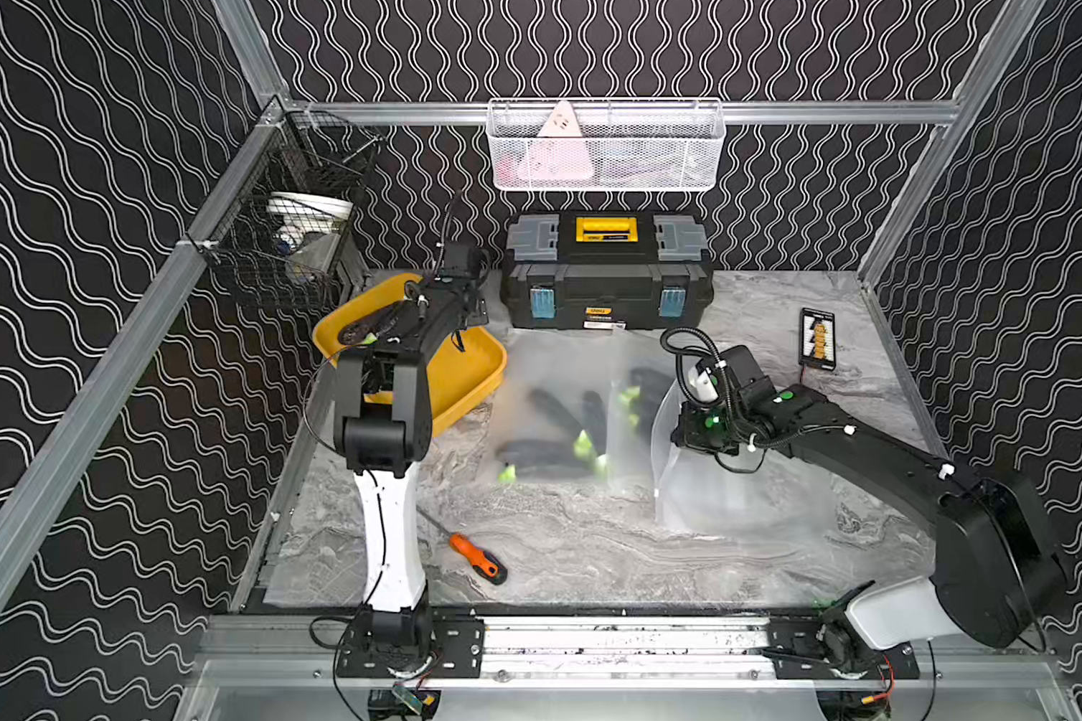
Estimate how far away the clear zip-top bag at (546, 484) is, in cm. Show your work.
Physical span ≈ 20.3 cm
Endpoints: (486, 480), (606, 487)
Span in pixels = √((606 - 486)² + (487 - 480)²) = 120 px
Focal length ≈ 540 px
Depth = focal length · physical span / span in pixels = 540 · 20.3 / 120 = 91.3 cm
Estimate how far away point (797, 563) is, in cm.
84.0
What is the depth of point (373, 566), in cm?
63.4
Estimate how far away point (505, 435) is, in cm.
95.8
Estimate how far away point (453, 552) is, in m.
0.83
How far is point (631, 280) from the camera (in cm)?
99.4
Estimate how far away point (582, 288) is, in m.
1.01
